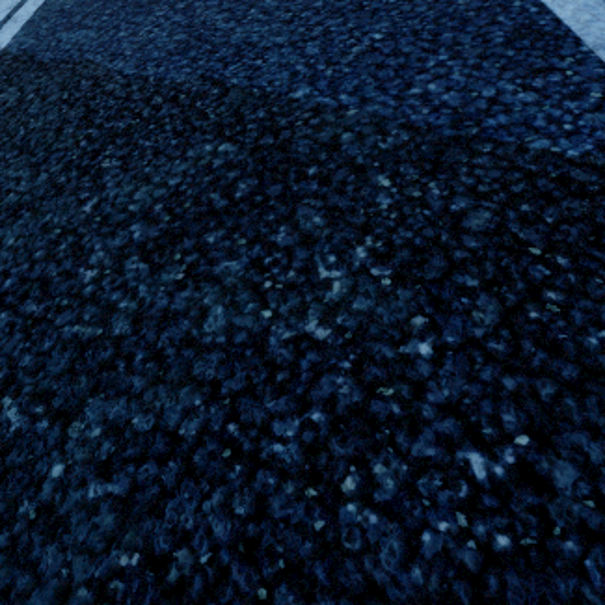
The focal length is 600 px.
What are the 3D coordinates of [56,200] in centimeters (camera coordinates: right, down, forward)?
(-87, -36, 198)

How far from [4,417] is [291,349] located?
2.26 ft

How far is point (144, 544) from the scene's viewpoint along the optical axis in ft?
3.63

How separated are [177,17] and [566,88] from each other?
6.95 feet

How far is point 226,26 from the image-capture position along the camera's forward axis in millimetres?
2833

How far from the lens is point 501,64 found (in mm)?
2062

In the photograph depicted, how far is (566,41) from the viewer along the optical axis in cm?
209

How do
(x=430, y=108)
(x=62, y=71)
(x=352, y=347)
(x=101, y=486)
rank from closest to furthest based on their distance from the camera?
(x=101, y=486) → (x=352, y=347) → (x=430, y=108) → (x=62, y=71)

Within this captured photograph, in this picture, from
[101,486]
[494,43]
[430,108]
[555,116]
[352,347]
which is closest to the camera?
[101,486]

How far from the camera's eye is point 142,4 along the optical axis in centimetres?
338

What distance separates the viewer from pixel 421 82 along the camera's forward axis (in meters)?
2.08

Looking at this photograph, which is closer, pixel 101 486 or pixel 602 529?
pixel 602 529

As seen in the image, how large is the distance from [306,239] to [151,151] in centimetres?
84

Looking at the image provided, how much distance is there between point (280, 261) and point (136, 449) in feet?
1.96

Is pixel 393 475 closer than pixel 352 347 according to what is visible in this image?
Yes

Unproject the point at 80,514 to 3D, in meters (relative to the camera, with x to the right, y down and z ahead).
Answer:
(-0.44, 0.41, 1.16)

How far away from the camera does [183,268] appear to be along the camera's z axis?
161 cm

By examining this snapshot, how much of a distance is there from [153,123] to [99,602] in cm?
173

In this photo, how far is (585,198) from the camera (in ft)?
5.04

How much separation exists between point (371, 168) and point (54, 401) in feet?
3.57

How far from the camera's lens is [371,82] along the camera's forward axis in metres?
2.15

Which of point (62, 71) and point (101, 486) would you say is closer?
point (101, 486)

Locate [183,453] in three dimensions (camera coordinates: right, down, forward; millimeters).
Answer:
(-247, 298, 1221)
